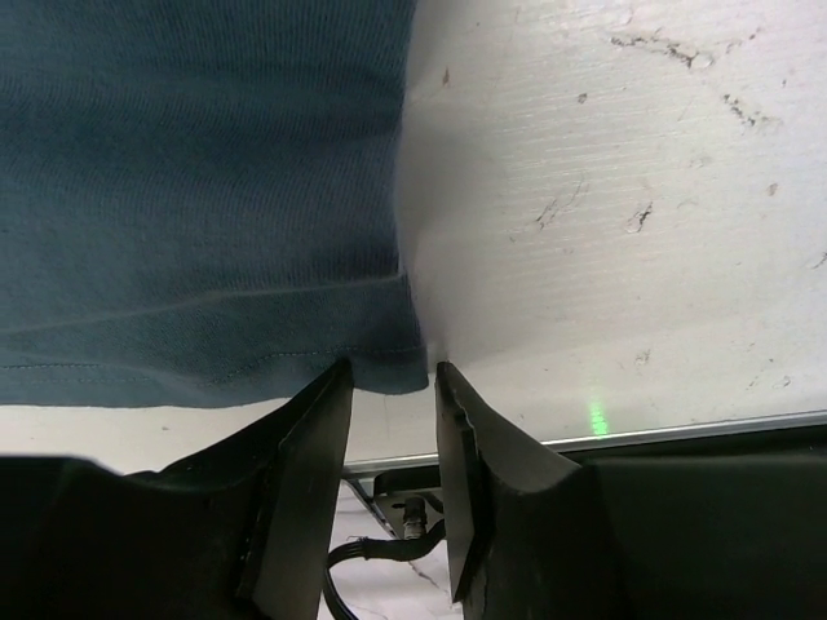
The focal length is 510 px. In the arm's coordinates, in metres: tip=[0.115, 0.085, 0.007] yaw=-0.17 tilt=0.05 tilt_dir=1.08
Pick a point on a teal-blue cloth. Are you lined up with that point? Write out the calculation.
Teal-blue cloth: at (199, 251)
Going straight down, the gripper lands at: (392, 374)
Gap right in the image ≈ -0.037 m
Gap up in the image ≈ 0.057 m
Image right, in the arm's axes = (cos(yaw), sin(yaw)) = (cos(-0.17), sin(-0.17)) = (0.986, -0.169)
Image up, in the arm's axes = (-sin(yaw), cos(yaw)) = (0.169, 0.986)
Move = gap right * image right + gap up * image up = -0.037 * (0.986, -0.169) + 0.057 * (0.169, 0.986) = (-0.027, 0.062) m
Target = tip + move = (0.115, 0.085) + (-0.027, 0.062) = (0.088, 0.147) m
Distance to move = sqrt((-0.027)^2 + 0.062^2) = 0.068 m
Lined up (within 0.02 m)? 0.068 >= 0.02, so no
